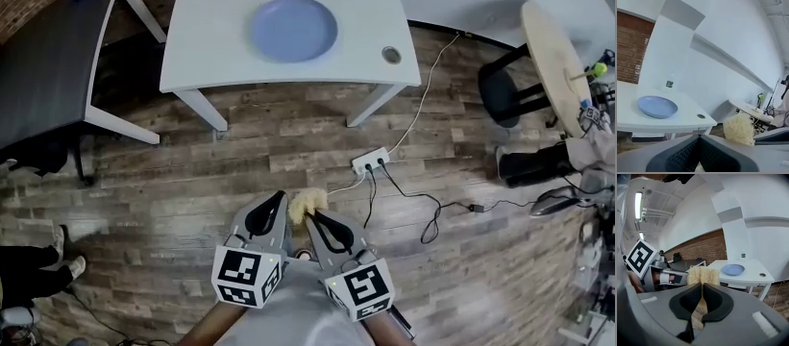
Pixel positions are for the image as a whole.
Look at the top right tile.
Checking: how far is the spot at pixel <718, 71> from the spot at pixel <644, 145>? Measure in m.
About 1.570 m
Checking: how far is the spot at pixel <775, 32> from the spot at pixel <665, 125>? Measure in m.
About 3.586 m
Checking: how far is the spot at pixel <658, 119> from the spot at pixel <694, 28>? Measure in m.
About 0.949 m
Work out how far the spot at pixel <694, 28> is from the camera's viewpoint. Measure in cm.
About 92.1 cm
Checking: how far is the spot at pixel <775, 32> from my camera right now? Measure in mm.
About 2279 mm
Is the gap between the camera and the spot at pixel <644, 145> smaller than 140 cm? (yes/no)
Yes
